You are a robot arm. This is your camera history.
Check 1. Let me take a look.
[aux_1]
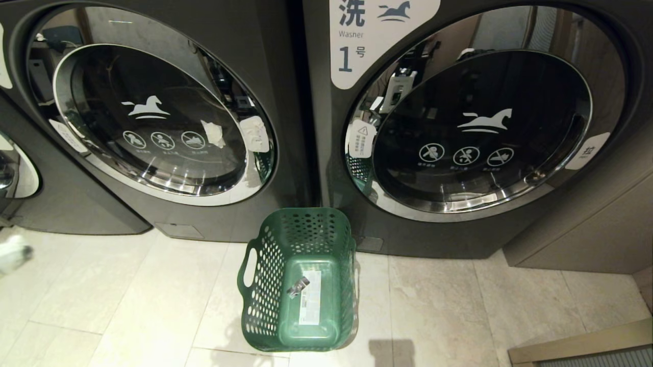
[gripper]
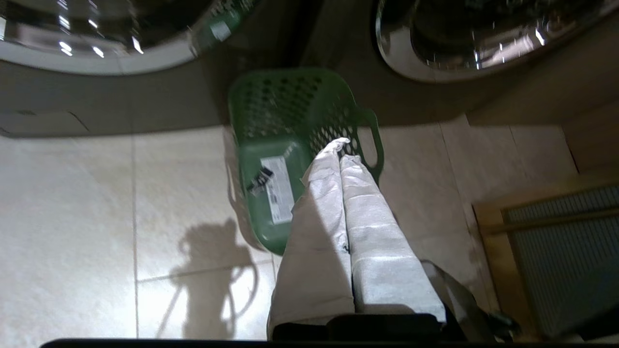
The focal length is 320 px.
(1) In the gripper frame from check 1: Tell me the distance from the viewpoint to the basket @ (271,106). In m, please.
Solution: 0.782 m
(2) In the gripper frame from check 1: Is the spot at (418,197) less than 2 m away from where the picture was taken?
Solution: Yes
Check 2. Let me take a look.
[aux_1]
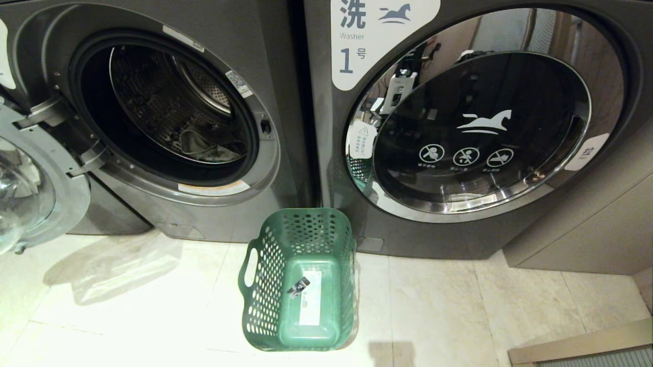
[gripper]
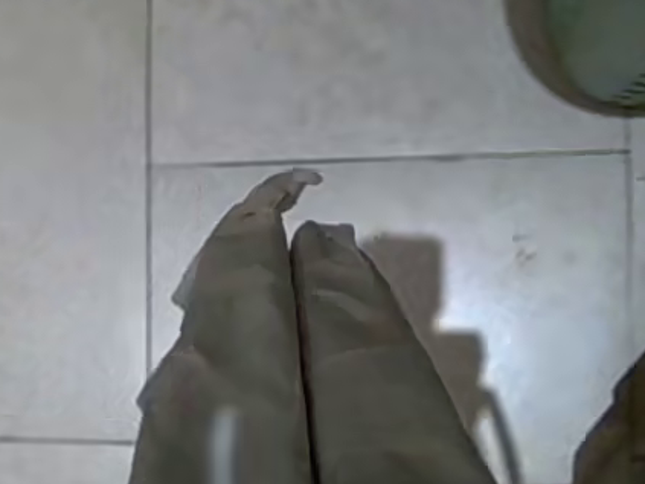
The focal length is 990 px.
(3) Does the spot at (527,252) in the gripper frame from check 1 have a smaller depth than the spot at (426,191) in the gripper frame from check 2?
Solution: No
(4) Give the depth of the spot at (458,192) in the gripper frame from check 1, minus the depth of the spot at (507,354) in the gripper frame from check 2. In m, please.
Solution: 0.384 m
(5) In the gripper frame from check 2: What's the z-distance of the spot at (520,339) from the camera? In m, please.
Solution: 0.693 m
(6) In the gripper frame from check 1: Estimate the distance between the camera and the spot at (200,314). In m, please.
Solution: 0.763 m
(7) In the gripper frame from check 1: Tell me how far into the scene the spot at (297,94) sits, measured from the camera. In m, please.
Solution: 0.763 m
